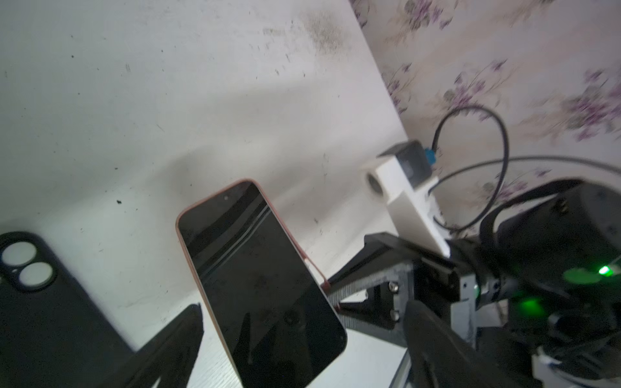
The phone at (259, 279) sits sixteen centimetres from the camera.
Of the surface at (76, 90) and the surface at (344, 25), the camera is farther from the surface at (344, 25).
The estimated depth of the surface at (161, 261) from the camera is twenty-one centimetres.
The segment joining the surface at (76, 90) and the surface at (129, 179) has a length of nine centimetres.
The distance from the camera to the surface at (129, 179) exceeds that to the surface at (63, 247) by three centimetres.
